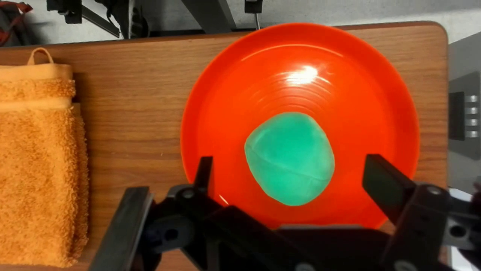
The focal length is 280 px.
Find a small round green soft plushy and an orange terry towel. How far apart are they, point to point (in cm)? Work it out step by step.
Small round green soft plushy: at (289, 155), depth: about 18.1 cm
Orange terry towel: at (44, 181), depth: about 25.1 cm
Offset across the image: about 21.3 cm
Depth offset = 25.1 - 18.1 = 7.0 cm
Straight-line distance = sqrt(offset across the image^2 + depth offset^2) = sqrt(21.3^2 + 7.0^2) = 22.4 cm
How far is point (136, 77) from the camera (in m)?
0.255
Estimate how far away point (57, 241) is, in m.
0.239
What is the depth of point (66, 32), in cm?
98.7
